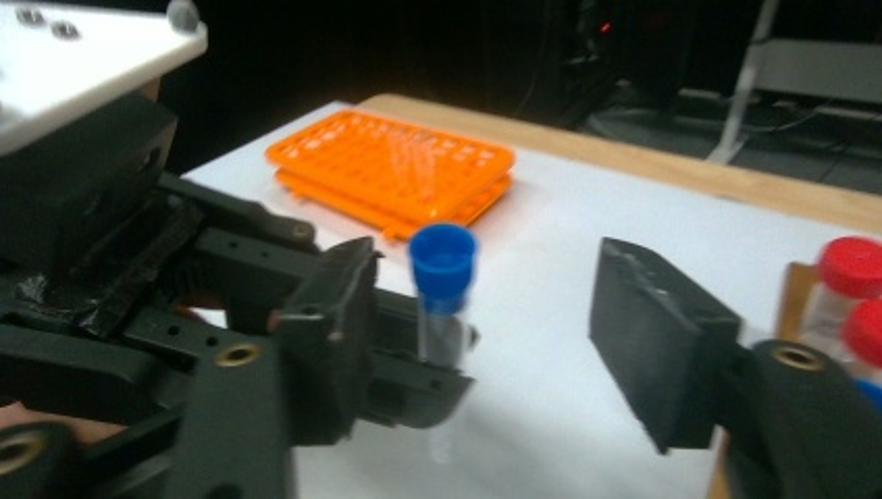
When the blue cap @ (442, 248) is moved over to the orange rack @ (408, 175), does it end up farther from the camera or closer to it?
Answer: farther
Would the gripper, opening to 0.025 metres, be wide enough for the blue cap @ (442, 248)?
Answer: Yes
